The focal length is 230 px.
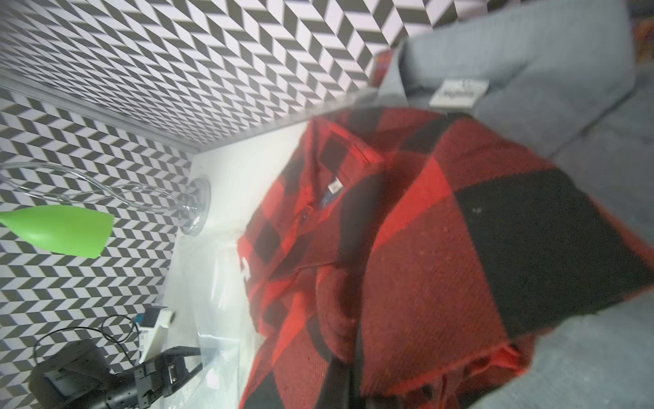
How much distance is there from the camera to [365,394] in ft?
0.20

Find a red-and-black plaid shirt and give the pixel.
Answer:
[424,248]

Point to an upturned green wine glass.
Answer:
(60, 230)

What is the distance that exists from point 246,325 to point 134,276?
0.51m

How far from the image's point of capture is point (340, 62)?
0.933ft

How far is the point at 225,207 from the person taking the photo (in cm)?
53.9

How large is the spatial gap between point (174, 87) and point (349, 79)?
31.9cm

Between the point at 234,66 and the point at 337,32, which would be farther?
the point at 234,66

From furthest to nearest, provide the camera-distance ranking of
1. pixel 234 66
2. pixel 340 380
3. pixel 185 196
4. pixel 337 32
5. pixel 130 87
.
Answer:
pixel 185 196 → pixel 130 87 → pixel 234 66 → pixel 337 32 → pixel 340 380

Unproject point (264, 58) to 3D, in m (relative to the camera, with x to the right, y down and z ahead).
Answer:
(-0.093, -0.187, 0.302)

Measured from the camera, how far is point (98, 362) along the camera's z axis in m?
0.38

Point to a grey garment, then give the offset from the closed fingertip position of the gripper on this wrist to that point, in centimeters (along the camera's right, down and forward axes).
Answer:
(530,71), offset (10.9, -12.7, 3.9)

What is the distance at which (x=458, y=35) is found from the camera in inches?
6.19

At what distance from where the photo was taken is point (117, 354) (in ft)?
2.11

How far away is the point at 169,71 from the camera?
0.36 m

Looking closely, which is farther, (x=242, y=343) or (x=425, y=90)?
(x=242, y=343)

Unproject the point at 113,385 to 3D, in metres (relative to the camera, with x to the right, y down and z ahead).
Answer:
(-0.365, 0.268, 0.375)

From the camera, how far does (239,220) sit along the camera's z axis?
48.7 cm

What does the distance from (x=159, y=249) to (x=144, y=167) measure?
229 millimetres

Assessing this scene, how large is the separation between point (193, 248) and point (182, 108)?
0.31m
